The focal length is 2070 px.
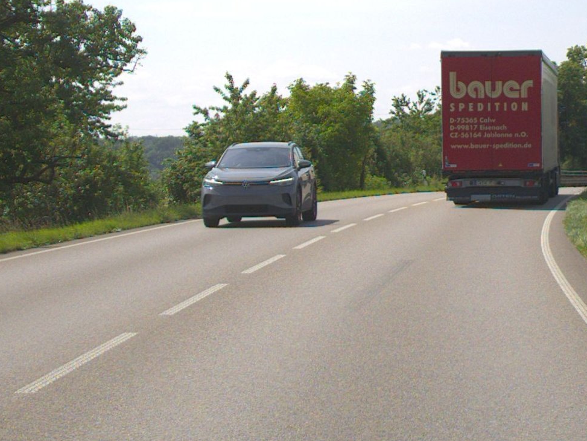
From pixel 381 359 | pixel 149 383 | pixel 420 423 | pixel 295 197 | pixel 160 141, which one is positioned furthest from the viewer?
pixel 160 141

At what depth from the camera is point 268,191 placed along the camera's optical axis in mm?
40234

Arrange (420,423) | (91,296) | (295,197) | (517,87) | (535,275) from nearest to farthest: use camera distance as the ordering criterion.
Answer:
(420,423) → (91,296) → (535,275) → (295,197) → (517,87)

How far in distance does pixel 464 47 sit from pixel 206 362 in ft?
123

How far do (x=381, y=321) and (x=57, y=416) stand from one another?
6477 millimetres

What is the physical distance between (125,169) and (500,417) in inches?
2147

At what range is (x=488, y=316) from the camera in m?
18.1

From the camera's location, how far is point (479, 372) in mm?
13705

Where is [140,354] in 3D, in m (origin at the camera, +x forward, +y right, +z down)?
(14.84, -1.09, 0.95)

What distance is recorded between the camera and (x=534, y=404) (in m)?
12.1

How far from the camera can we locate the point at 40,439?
10707mm

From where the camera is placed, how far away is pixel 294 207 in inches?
1578

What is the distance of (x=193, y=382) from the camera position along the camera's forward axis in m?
13.1

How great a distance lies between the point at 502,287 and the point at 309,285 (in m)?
2.05

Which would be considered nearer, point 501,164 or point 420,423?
point 420,423

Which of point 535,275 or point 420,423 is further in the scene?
point 535,275

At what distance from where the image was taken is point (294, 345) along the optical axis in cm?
1547

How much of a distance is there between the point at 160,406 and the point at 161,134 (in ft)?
178

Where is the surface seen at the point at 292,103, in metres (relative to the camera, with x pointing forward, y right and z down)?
(74.85, -0.05, -4.22)

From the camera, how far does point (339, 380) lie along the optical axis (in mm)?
13158

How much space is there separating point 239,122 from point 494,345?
61.6 metres

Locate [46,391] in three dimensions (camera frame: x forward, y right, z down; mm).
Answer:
(12719, -1503, 1035)

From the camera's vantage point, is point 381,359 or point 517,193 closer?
point 381,359
